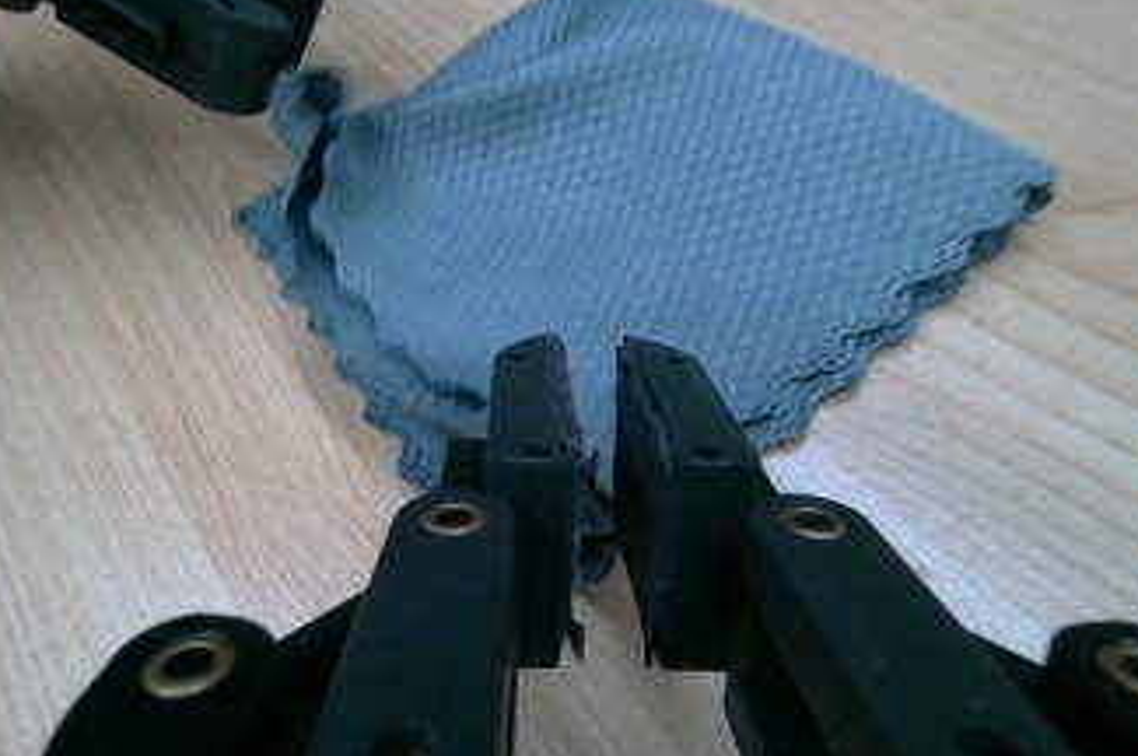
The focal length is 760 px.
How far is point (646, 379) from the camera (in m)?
0.09
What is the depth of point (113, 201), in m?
0.19
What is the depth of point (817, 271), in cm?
14.1
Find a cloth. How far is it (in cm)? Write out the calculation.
Location: (649, 176)
Opposite edges: (323, 334), (951, 114)
Apparent size = sqrt((951 - 323)^2 + (334 - 114)^2) = 665 px
Physical size: about 13.1 cm
Distance = focal length * physical size / apparent size = 760 * 13.1 / 665 = 15.0 cm
